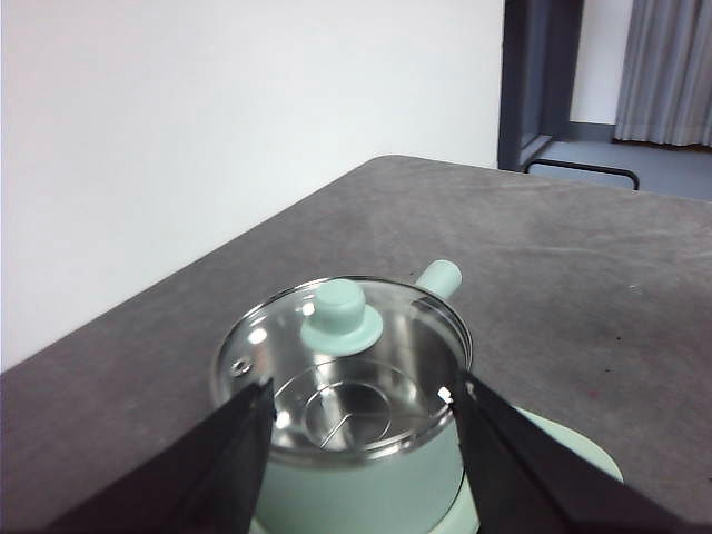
| approach-axis distance from the gripper tips to the lid at pixel column 342, row 317 | 6.1 in. |
| the lid at pixel column 342, row 317 lateral offset from jaws | Left 0.5 in. |
